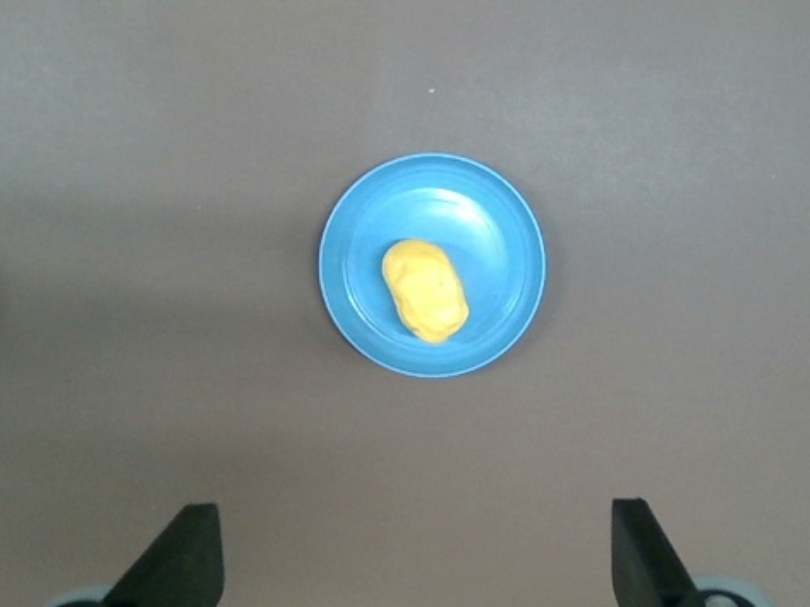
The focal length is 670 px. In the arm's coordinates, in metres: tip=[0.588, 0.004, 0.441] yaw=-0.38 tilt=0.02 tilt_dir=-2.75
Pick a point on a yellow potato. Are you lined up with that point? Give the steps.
Yellow potato: pixel (419, 275)
Spot straight below the gripper: (449, 281)
Gap right in the image: about -0.025 m
Gap up in the image: about 0.006 m
Image right, in the arm's axes = (cos(yaw), sin(yaw)) = (cos(-0.38), sin(-0.38)) = (0.929, -0.371)
Image up, in the arm's axes = (-sin(yaw), cos(yaw)) = (0.371, 0.929)
Move = gap right * image right + gap up * image up = -0.025 * (0.929, -0.371) + 0.006 * (0.371, 0.929) = (-0.021, 0.015) m
Goal = tip + move = (0.588, 0.004) + (-0.021, 0.015) = (0.567, 0.019) m
Distance to move = sqrt((-0.021)^2 + 0.015^2) = 0.026 m
Lined up (within 0.02 m)? 0.026 >= 0.02, so no
